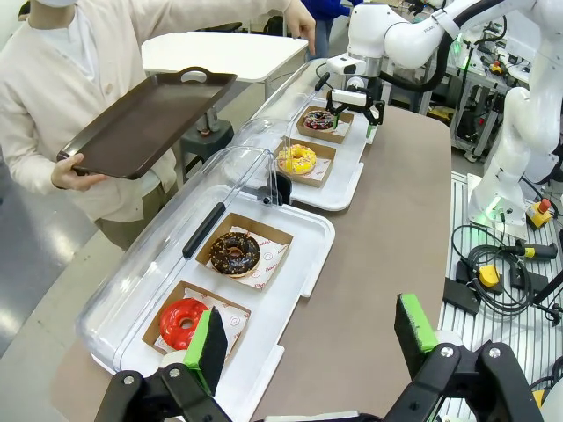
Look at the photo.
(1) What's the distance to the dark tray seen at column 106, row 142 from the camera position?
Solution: 556 millimetres
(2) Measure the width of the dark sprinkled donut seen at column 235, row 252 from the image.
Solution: 91 millimetres
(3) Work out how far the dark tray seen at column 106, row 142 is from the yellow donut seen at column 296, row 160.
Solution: 427 millimetres
